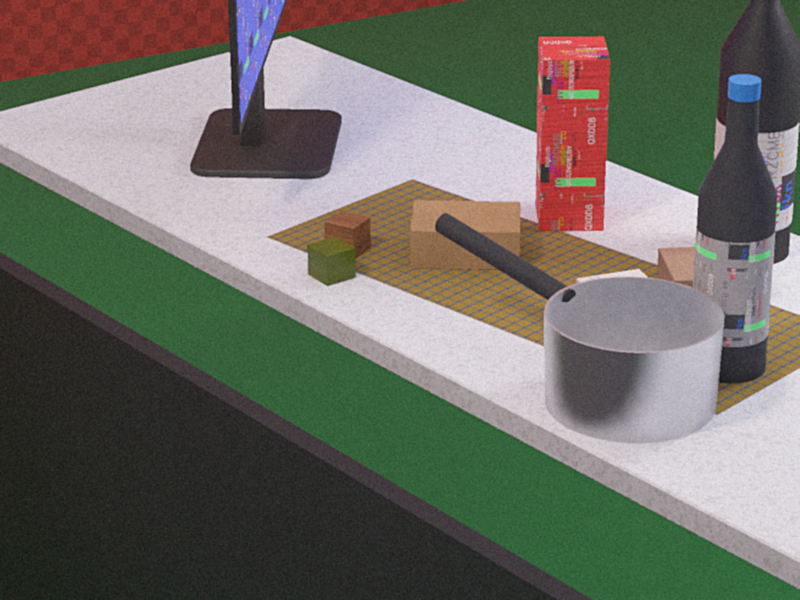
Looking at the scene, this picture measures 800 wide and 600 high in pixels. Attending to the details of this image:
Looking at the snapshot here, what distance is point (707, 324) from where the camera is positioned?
2.199m

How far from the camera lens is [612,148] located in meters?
4.756

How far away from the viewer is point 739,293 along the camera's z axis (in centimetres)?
219.4

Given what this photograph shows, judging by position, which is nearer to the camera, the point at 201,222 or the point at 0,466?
the point at 0,466

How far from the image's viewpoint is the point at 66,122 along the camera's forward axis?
2.909 metres

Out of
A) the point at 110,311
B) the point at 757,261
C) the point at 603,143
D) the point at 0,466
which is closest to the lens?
the point at 757,261

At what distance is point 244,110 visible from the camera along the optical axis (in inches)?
100.72

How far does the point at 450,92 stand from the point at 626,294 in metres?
2.871

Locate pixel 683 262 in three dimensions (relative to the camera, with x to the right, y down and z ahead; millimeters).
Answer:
(302, -40, 2428)

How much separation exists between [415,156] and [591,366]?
0.748m

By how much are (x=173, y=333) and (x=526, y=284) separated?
5.904 feet

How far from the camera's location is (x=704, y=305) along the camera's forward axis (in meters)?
2.199

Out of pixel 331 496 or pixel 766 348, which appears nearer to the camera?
pixel 331 496

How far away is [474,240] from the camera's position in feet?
7.459

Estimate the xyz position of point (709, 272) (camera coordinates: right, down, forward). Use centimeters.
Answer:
(29.8, -2.6, 219.7)

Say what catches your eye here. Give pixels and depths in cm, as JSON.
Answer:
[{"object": "cube", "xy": [331, 261], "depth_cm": 243.8}, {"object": "pot", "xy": [624, 322], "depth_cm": 225.3}]

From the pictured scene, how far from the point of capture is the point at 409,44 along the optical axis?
5.378m

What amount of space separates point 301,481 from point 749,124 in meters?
0.567
